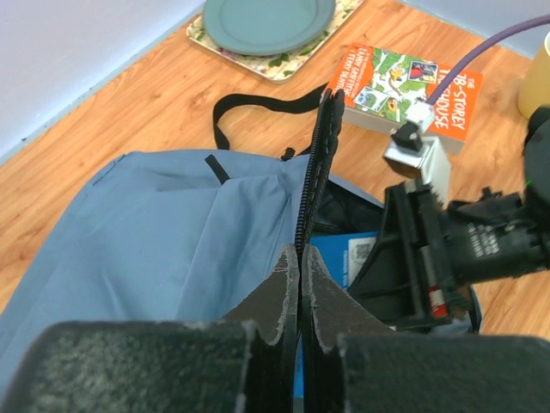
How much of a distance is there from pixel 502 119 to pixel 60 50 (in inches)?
25.12

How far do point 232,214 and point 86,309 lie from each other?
14.6 cm

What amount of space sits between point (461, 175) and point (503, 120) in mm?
115

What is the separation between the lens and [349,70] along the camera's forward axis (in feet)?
1.733

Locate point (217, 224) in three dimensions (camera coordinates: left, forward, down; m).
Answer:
(0.053, 0.356, 0.017)

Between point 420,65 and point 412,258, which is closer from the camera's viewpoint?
point 412,258

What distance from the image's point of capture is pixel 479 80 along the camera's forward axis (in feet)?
1.622

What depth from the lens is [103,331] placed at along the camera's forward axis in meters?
0.035

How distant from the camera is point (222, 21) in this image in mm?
625

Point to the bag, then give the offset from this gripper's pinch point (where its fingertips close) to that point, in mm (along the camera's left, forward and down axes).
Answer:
(156, 232), offset (121, 209, 6)

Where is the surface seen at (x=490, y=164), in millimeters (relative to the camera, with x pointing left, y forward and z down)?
(-281, 462, -54)

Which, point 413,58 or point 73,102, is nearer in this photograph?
point 413,58

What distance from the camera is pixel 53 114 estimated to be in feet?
1.973

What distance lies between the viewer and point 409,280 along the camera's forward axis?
24.7 centimetres

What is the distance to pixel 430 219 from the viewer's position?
0.804 ft

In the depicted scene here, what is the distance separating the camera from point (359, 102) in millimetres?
495

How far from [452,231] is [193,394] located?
25.0 cm

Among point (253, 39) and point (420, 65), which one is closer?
point (420, 65)
